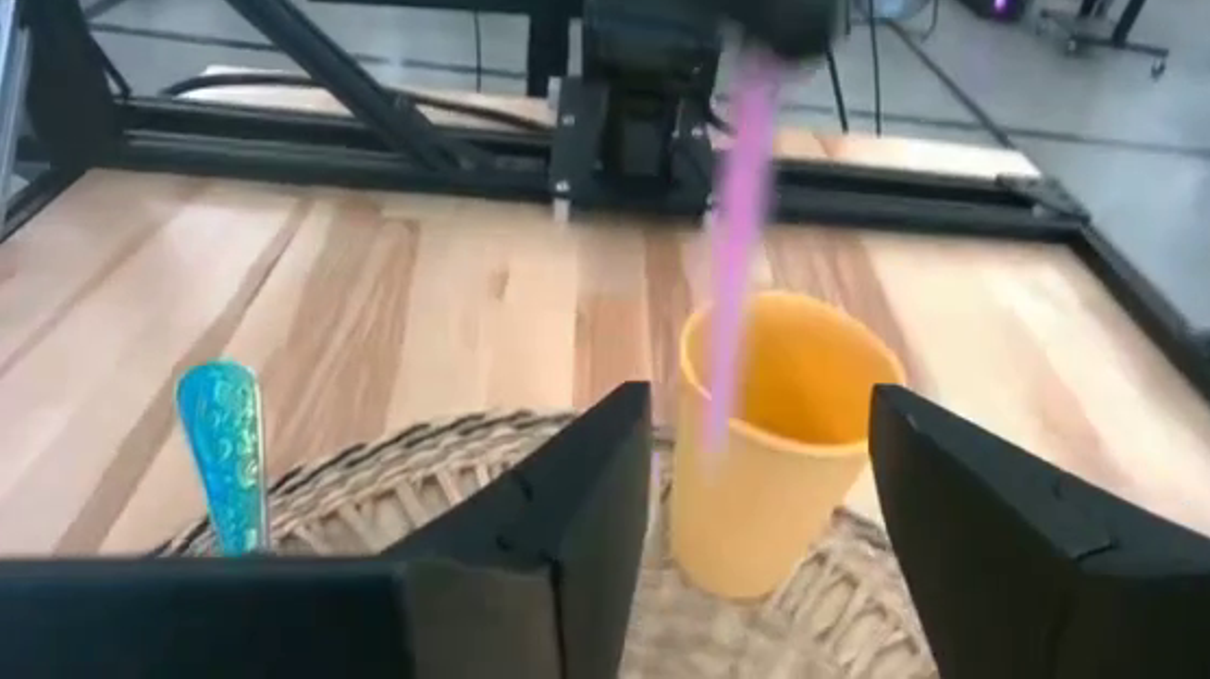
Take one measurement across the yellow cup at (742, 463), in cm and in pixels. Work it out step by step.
Physical span ≈ 12.6 cm
Edges: (690, 577), (817, 301)
Apparent span = √((817 − 690)² + (577 − 301)²) = 304 px
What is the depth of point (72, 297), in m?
0.373
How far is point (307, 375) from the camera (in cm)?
35.5
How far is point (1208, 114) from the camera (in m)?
4.027
